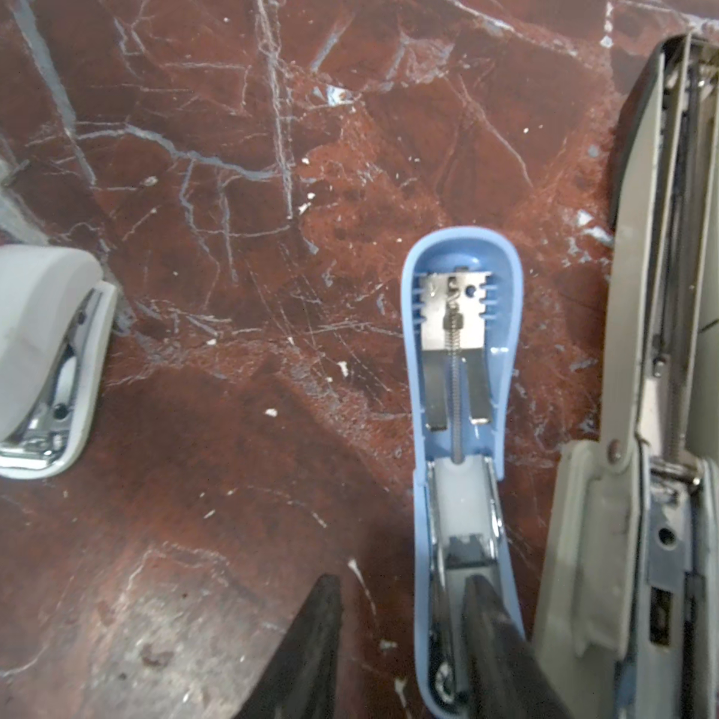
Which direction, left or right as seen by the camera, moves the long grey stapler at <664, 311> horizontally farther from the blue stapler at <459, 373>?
right

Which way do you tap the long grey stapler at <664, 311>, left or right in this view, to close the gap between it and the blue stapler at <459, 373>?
left

